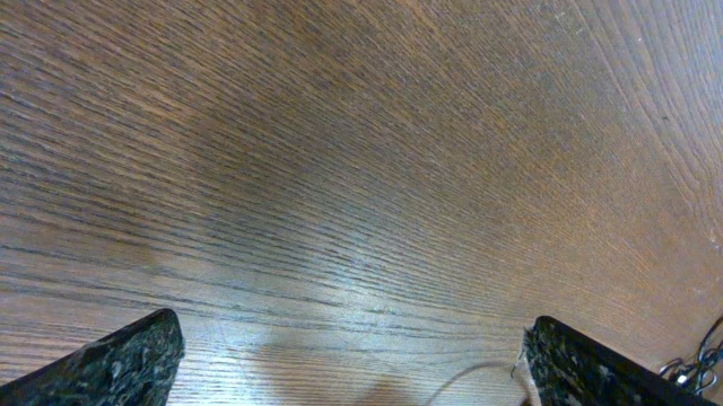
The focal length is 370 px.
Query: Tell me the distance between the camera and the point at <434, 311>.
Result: It's 177 mm away.
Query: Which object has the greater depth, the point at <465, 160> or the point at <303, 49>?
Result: It would be the point at <465, 160>.
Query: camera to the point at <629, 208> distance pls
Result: 237 mm or so.
